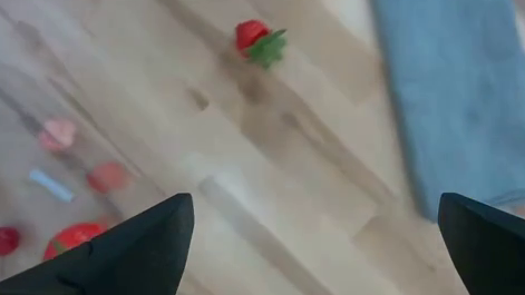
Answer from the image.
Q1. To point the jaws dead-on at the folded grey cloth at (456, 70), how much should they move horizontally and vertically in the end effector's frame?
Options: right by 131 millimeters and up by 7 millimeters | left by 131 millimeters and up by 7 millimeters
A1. right by 131 millimeters and up by 7 millimeters

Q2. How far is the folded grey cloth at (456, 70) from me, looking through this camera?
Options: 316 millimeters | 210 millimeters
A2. 316 millimeters

